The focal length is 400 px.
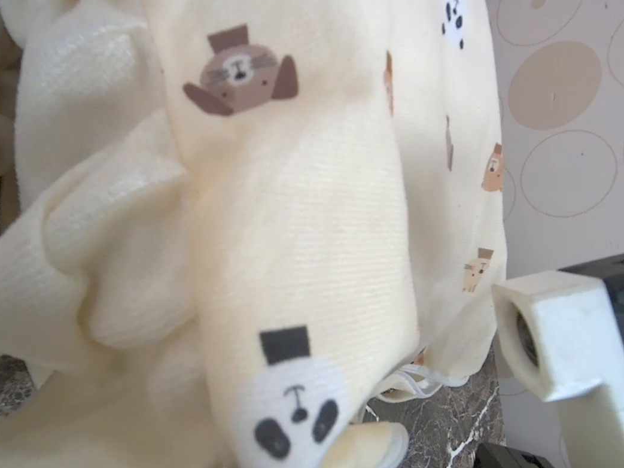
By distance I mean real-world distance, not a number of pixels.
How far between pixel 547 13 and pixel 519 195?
9.02 inches

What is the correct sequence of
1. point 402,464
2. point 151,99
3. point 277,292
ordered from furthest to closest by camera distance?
point 402,464 > point 151,99 > point 277,292

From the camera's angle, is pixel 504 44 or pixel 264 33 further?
pixel 504 44

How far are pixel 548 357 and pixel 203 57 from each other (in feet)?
0.388

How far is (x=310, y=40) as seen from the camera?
10.8cm

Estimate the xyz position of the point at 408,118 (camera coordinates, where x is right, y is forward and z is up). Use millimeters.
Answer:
(53, 238, 60)

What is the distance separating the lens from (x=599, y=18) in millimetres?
554

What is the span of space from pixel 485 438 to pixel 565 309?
0.438 m

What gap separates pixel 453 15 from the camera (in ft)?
0.893

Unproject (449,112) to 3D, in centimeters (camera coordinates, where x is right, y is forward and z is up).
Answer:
(8.7, 27.4, 7.2)

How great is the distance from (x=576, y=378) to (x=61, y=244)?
5.32 inches

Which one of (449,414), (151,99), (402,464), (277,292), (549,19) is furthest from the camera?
(549,19)

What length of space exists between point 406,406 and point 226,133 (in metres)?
0.352

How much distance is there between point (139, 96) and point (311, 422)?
8.6 cm

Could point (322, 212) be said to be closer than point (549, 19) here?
Yes

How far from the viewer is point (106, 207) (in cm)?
8.6

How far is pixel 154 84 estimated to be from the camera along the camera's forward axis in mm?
102

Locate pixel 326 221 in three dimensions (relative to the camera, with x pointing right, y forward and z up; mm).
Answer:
(3, 88, 2)

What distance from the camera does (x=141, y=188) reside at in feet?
0.285

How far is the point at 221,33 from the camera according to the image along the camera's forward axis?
0.105 m

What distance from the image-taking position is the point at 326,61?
0.106m

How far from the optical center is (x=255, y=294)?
8.0cm

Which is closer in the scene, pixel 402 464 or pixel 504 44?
pixel 402 464
